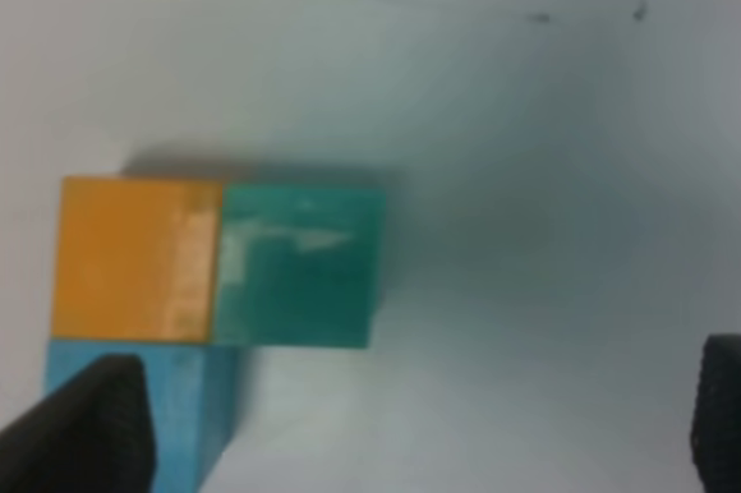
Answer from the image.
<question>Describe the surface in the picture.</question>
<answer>It is a plain, pale grey-white surface with a couple of small dark marks.</answer>
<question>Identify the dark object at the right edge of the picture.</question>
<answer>It is a black finger of the gripper.</answer>
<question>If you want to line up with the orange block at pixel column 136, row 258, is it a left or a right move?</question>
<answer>Pretty sure it's left.</answer>
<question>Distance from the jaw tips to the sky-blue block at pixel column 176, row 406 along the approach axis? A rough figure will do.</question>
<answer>Approx. 6 centimetres.</answer>
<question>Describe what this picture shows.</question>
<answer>An orange block, a green block and a blue block sit close together on a pale surface, with dark gripper fingers visible at the lower left and right edges.</answer>
